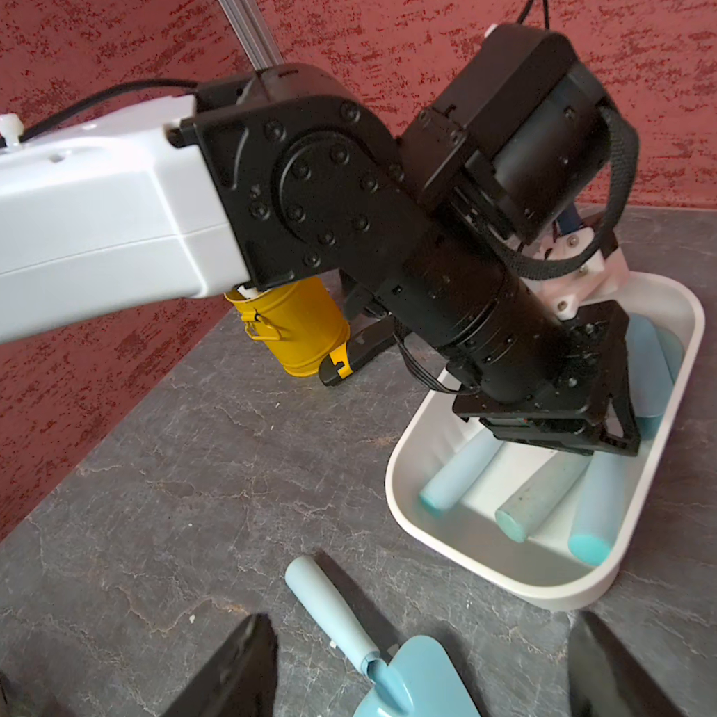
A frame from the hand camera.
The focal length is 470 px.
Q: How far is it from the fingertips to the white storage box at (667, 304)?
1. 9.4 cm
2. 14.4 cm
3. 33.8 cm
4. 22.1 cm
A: 3
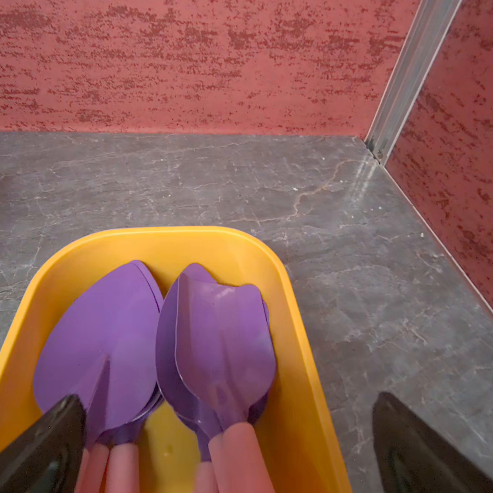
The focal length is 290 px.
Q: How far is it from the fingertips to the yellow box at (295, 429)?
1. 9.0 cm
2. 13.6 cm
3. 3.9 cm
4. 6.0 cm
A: 1
